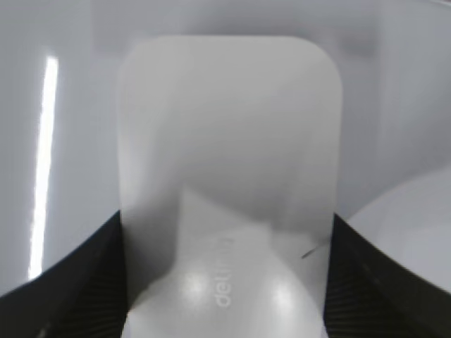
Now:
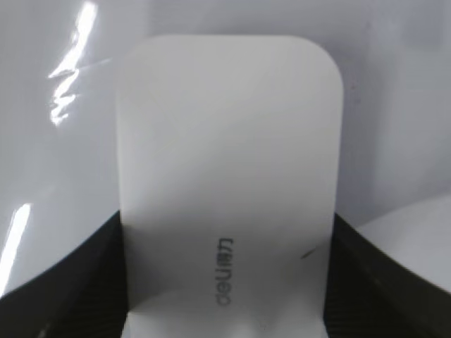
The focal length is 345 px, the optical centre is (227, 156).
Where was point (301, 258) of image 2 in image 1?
moved
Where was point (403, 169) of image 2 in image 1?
[59, 218]
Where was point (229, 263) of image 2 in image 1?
moved
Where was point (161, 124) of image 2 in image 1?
out of view
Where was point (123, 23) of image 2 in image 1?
out of view
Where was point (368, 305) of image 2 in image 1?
on the gripper
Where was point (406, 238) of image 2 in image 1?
hidden
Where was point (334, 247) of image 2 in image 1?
on the gripper
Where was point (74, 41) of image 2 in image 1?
out of view
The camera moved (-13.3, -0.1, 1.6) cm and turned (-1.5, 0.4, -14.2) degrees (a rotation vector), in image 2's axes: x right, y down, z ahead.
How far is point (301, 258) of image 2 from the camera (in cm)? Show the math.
In image 1: it moved, so can't triangulate
Depth by eye ≈ 10.0 cm
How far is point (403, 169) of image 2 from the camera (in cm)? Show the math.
In image 1: (59, 218)
Lens distortion: small
Corrected for the turn = (59, 218) rotated by (1.5, -0.4, 14.2) degrees = (48, 166)
Shift in x = 48 - 403 = -355 px
Pixels from centre = 48 - 227 = -179 px
Depth = (focal length * move right - pixels from centre * move ahead) / shift = (345 * (-13.3) - (-179) * 1.6) / (-355) = (-4588.5 - (-286.4)) / (-355) = -4302.1 / (-355) = 12.1 cm
